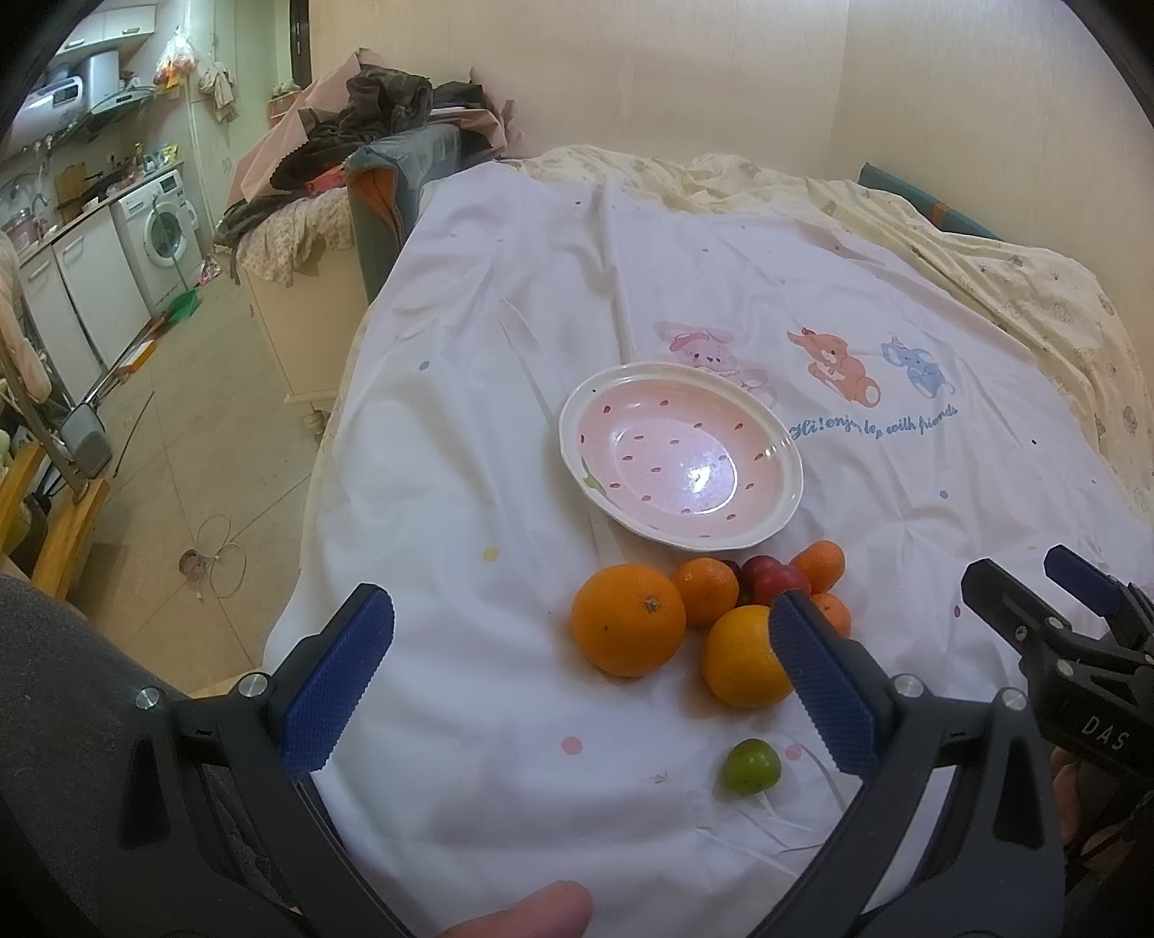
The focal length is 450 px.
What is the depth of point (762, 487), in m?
0.340
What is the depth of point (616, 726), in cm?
20.2
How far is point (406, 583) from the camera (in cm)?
24.0
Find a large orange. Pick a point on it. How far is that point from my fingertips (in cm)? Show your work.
Where the fingertips would meet: pixel (578, 579), depth ≈ 13.1 cm
Large orange: pixel (627, 620), depth ≈ 21.5 cm
Ahead = object depth − fingertip depth = 21.5 − 13.1 = 8.4 cm
Right of the fingertips ≈ 2.4 cm
Down from the fingertips ≈ 4.5 cm
Straight-line distance = √(ahead² + right² + down²) = √(8.4² + 2.4² + 4.5²) = 9.8 cm
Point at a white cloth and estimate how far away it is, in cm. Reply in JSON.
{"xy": [518, 288], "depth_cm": 49.9}
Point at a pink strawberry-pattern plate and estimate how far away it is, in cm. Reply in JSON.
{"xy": [679, 454], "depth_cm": 36.3}
